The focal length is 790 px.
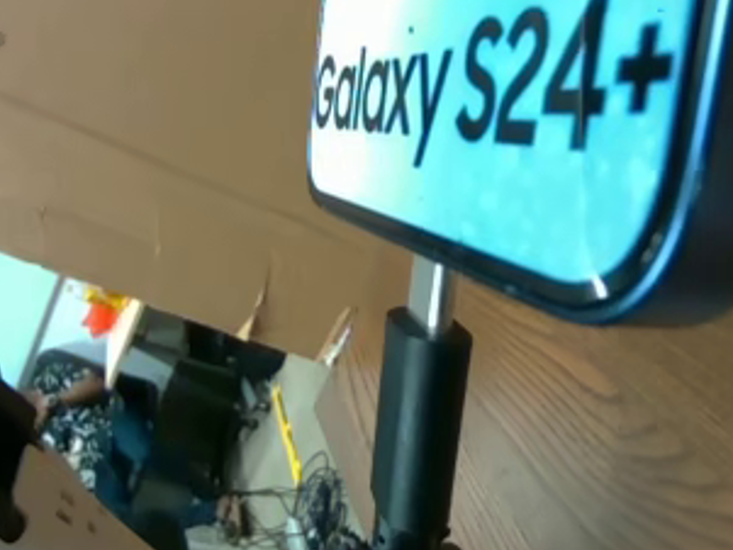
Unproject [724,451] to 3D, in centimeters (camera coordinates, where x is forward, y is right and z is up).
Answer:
(39.5, 18.6, -9.1)

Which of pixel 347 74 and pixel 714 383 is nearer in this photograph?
pixel 347 74

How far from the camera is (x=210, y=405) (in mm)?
3562

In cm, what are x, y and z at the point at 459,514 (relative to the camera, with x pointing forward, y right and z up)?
(59.1, 7.1, -18.2)

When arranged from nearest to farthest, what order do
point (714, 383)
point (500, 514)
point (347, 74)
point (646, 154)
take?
point (646, 154) → point (347, 74) → point (714, 383) → point (500, 514)

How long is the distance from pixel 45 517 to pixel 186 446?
3254mm

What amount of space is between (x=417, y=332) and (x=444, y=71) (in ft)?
0.093

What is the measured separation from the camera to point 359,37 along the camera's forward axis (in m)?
0.087

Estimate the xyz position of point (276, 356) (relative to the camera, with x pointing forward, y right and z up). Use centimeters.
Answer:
(356.4, -39.5, -36.6)

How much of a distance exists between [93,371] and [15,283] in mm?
512

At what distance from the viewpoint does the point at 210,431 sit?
350.4 cm

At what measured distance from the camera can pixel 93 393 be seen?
3446mm

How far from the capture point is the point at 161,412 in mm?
3425

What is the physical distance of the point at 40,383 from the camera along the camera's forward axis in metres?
3.630

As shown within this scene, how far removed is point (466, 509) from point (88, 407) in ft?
10.231

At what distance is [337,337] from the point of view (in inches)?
37.04

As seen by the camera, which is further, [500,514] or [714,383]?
[500,514]

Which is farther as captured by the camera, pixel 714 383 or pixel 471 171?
pixel 714 383

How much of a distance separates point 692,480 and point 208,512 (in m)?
3.003

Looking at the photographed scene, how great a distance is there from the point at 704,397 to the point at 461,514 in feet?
0.773

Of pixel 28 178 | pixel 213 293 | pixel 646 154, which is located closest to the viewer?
pixel 646 154

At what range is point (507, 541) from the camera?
529mm

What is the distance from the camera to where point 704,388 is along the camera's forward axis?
422 millimetres
